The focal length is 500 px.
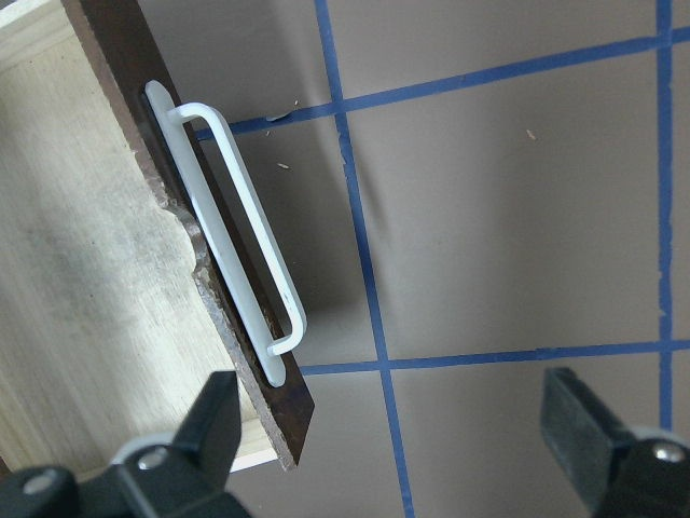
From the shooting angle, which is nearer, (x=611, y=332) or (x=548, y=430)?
(x=548, y=430)

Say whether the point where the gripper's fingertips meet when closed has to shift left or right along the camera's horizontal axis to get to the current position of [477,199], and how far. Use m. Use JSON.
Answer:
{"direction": "right", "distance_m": 0.089}

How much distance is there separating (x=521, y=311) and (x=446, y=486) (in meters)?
0.20

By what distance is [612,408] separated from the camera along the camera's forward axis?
438 millimetres

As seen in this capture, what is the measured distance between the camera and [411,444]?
493 mm

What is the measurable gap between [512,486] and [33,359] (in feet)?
1.42

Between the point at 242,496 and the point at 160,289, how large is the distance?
1.011 ft

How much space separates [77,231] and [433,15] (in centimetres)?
30.7

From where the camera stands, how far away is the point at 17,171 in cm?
36.0

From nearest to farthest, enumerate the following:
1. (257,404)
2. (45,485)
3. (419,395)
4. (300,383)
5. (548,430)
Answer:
(45,485)
(548,430)
(257,404)
(300,383)
(419,395)

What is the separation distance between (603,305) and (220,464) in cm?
37.4

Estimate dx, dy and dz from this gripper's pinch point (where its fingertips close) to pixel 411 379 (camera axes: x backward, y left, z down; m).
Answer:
(-0.313, -0.042, 0.075)

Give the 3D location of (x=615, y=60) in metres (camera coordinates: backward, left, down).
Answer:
(-0.357, -0.185, -0.139)

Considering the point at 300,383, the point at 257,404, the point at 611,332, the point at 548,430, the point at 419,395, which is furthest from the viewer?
the point at 419,395

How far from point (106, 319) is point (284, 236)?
0.16 metres

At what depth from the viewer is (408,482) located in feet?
1.67

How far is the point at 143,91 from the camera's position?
0.968 ft

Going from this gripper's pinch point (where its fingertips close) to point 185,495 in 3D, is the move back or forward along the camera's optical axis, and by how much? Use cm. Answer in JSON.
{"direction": "back", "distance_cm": 7.1}

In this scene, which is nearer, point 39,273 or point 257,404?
point 257,404

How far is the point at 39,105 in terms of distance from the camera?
34.7cm

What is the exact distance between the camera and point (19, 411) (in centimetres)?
39.9

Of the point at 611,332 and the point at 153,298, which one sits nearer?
the point at 153,298

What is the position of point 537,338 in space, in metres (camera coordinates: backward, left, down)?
(-0.433, -0.158, 0.069)

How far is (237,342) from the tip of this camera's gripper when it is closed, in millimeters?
162

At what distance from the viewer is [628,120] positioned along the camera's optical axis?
36.6cm

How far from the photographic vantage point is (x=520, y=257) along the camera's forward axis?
416 millimetres

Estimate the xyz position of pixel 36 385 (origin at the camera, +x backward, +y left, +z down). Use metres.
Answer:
(-0.395, 0.250, 0.101)
